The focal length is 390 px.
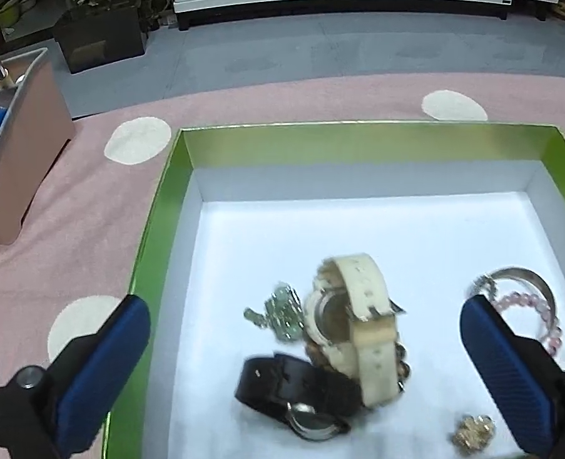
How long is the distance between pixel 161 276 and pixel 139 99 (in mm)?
1211

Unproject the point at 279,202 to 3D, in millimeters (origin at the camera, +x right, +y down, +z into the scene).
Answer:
(-2, -20, 291)

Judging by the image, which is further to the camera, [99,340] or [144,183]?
[144,183]

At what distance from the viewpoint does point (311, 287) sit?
0.25 metres

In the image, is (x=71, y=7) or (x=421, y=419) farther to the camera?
(x=71, y=7)

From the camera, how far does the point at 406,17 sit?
1.55 meters

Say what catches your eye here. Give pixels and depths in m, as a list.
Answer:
- green box (366,145): 0.248 m
- black watch (298,392): 0.147 m

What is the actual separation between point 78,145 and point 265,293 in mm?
266

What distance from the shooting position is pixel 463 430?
170mm

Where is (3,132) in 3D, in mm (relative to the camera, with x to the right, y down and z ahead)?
(-241, -74, 258)

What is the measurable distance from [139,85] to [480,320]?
1441mm

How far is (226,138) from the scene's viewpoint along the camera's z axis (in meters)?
0.25

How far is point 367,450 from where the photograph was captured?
0.594ft

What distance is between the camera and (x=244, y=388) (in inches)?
6.10

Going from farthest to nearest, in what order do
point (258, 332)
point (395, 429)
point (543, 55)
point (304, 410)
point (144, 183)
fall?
point (543, 55), point (144, 183), point (258, 332), point (395, 429), point (304, 410)

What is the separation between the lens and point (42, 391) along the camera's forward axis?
0.07 metres

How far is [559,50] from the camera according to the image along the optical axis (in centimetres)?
139.8

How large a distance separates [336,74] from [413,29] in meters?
0.56
